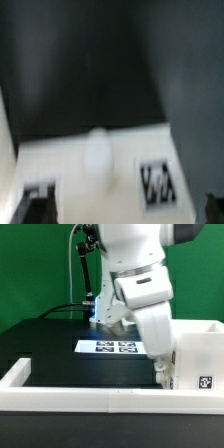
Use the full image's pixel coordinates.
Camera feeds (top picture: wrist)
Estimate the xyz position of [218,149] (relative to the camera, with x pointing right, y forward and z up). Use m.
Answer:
(0.096, 0.157, -0.019)

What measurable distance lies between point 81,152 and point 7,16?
2.61 inches

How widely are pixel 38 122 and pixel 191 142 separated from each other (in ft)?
0.404

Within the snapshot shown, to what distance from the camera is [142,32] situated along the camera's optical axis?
4.54 inches

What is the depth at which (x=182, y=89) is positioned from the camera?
0.435 ft

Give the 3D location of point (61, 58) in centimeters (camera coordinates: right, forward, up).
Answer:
(-3.2, 11.6, 1.9)

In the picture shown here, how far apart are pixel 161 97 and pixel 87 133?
0.189 ft

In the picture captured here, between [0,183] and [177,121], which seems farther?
[177,121]

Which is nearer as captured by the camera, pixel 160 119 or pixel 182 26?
pixel 182 26

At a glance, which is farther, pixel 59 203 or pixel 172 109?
pixel 172 109

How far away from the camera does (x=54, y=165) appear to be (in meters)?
0.128

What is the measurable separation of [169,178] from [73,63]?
0.077 metres

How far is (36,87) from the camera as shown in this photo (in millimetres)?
121

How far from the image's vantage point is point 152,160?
0.127 meters

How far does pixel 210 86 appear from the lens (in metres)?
0.134

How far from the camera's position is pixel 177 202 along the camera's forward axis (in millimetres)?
112

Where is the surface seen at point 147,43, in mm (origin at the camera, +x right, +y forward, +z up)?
(24, 118, 26)

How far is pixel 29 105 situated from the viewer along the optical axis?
0.409 feet

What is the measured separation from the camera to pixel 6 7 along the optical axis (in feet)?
0.339

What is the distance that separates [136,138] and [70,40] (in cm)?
6.3

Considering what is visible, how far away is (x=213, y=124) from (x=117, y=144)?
0.270ft
